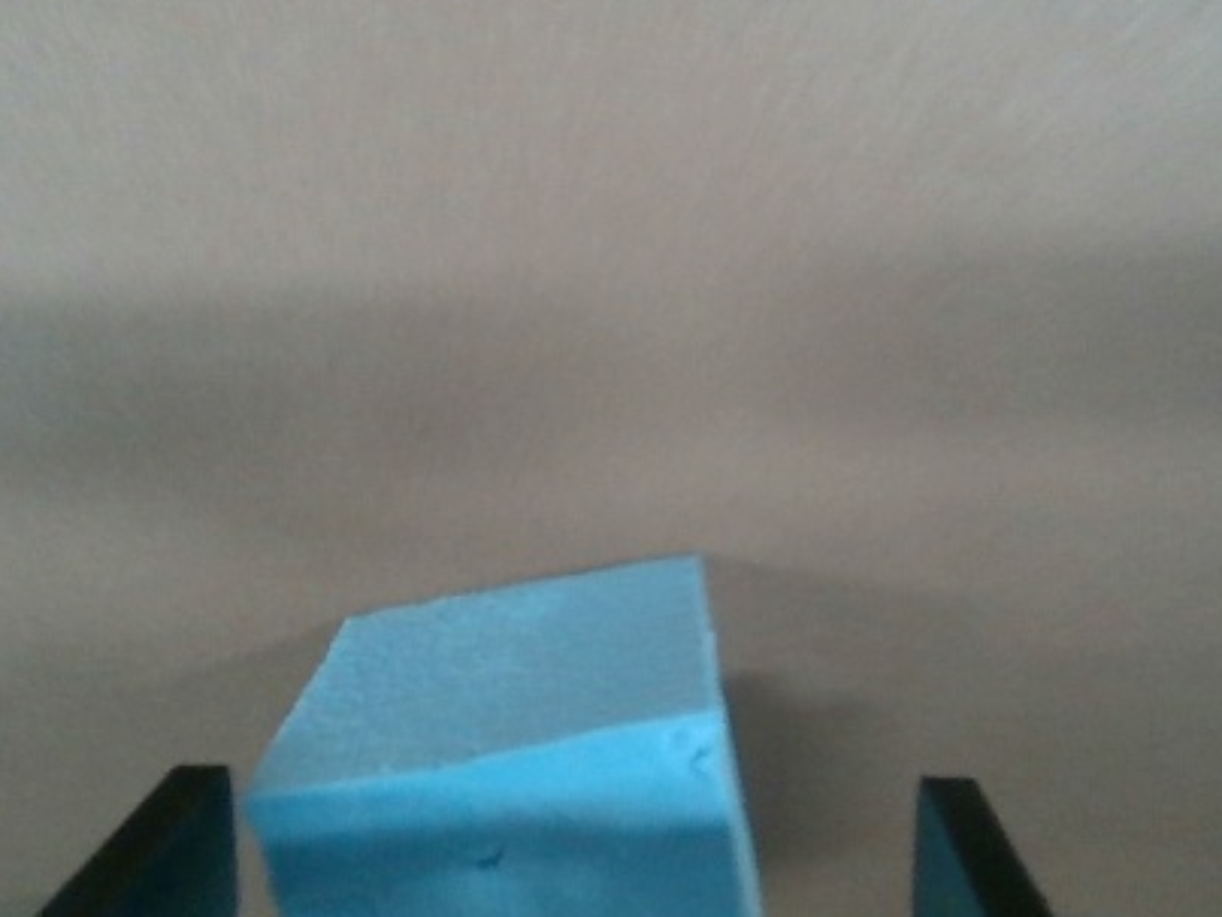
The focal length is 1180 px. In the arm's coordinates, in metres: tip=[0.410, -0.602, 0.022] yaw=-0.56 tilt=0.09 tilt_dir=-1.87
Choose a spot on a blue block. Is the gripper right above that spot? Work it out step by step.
Blue block: pixel (506, 873)
Going straight down, the gripper lands at: (577, 846)
Error right in the picture ≈ -0.006 m
Error up in the picture ≈ 0.015 m (measured in the arm's xy plane; from this camera angle, the point appears below the landing spot)
Picture right, in the arm's axes = (cos(yaw), sin(yaw)) = (cos(-0.56), sin(-0.56)) = (0.847, -0.531)
Picture up, in the arm's axes = (-sin(yaw), cos(yaw)) = (0.531, 0.847)
Move = error right * picture right + error up * picture up = -0.006 * (0.847, -0.531) + 0.015 * (0.531, 0.847) = (0.003, 0.016) m
Target = tip + move = (0.410, -0.602) + (0.003, 0.016) = (0.413, -0.586) m
Length of the move = sqrt(0.003^2 + 0.016^2) = 0.016 m
Lined up (within 0.02 m)? 0.016 < 0.02, so yes
